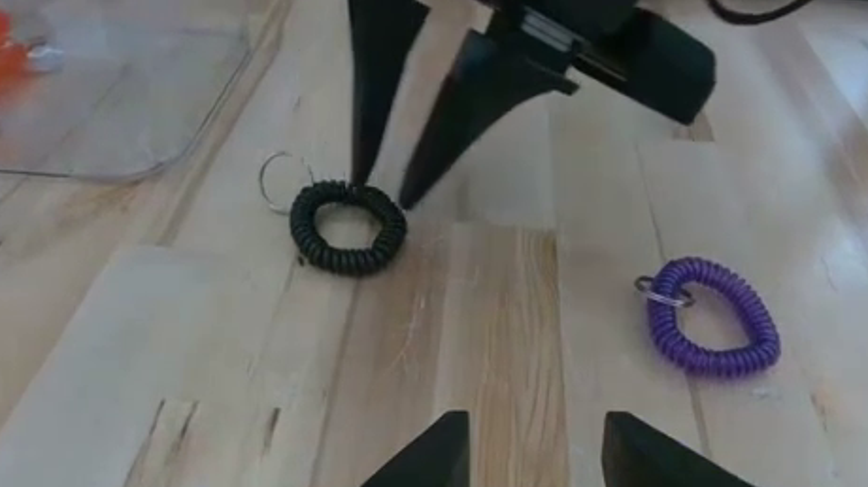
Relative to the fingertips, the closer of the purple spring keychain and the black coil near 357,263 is the purple spring keychain.
